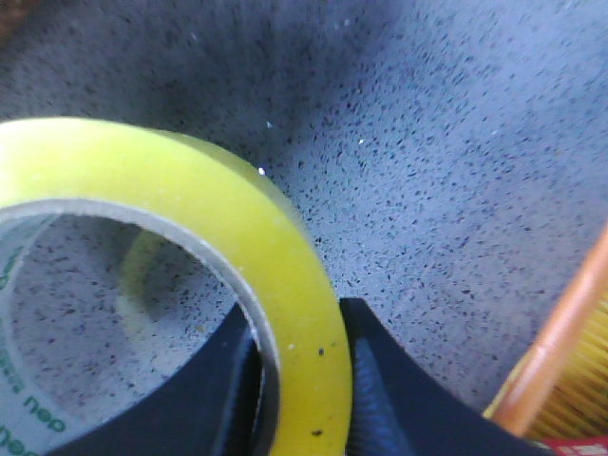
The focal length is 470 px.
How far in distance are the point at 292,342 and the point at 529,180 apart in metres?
0.179

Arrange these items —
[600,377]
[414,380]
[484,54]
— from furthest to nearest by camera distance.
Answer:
[484,54] > [600,377] > [414,380]

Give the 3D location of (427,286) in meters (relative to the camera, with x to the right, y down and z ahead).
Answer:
(0.059, 0.032, 0.218)

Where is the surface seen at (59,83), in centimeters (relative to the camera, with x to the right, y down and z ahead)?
(-10.9, -6.0, 21.3)

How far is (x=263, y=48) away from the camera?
225 millimetres

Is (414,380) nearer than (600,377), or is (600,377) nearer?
(414,380)

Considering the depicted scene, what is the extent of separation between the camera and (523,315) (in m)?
0.219

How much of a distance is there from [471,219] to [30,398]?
7.31 inches

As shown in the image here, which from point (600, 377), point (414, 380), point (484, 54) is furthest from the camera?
point (484, 54)

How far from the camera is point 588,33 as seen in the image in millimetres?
230

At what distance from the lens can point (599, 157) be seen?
225mm

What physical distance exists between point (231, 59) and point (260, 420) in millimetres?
177

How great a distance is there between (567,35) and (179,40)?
0.186m

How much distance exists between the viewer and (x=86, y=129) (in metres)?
0.079

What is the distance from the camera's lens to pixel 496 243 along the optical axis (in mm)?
221

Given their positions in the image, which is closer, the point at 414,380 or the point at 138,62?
the point at 414,380

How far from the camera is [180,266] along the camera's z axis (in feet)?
0.691

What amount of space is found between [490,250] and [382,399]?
0.168m

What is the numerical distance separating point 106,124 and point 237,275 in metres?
0.034

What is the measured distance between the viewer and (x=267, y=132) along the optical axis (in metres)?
0.221

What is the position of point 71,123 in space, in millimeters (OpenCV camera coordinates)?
(-38, -16, 79)

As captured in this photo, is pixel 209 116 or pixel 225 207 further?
pixel 209 116

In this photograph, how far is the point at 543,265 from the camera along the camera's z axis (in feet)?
0.725
